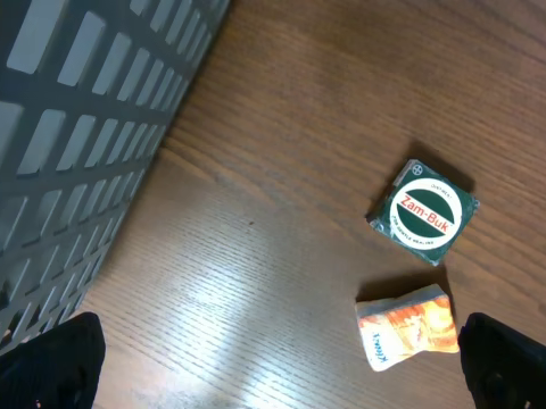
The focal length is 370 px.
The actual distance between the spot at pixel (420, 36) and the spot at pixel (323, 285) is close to 22.2 cm.
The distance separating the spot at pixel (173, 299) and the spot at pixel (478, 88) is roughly 31.8 cm.
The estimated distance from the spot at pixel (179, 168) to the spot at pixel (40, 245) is 15.2 cm.
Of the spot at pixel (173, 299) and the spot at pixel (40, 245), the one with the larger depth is the spot at pixel (173, 299).
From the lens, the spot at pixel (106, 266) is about 33.9 cm away.
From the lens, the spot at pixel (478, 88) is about 29.6 cm away.
